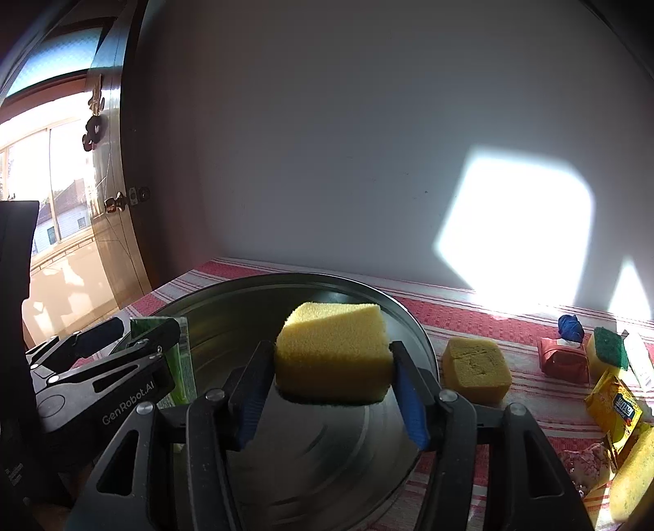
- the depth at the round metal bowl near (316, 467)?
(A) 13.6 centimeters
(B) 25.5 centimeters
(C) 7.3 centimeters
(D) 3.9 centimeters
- (A)
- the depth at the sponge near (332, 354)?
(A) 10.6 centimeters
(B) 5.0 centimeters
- (A)
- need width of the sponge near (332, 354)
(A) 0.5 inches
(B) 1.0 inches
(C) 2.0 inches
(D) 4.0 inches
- (C)
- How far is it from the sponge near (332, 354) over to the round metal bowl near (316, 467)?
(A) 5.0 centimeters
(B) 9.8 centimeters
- (B)
